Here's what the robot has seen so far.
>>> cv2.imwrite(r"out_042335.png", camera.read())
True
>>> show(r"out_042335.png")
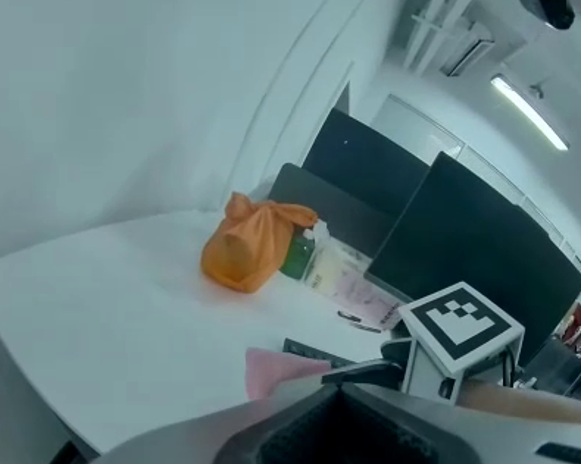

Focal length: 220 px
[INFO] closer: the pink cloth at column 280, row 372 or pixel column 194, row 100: The pink cloth at column 280, row 372
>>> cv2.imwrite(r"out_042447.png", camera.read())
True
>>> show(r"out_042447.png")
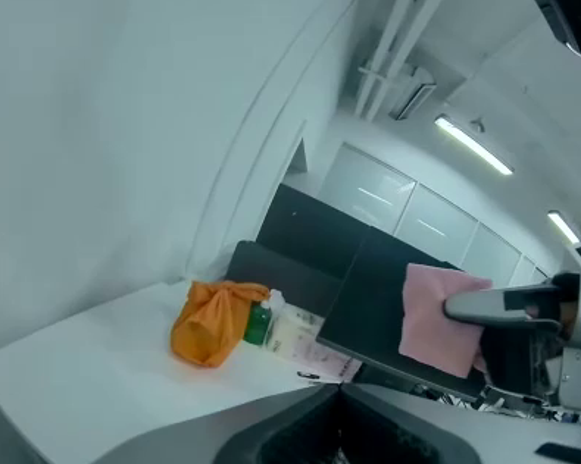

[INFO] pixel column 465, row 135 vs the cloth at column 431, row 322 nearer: The cloth at column 431, row 322
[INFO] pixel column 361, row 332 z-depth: 48.9 cm
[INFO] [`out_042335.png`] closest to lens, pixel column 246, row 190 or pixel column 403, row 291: Pixel column 403, row 291
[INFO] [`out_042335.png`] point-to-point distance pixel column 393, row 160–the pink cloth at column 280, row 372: 66.6 cm
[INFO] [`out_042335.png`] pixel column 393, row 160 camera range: 63.9 cm
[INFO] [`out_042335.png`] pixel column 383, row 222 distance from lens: 57.0 cm
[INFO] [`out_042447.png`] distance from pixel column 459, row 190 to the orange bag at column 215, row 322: 362.7 cm
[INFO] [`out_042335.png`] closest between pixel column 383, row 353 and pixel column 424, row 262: Pixel column 383, row 353
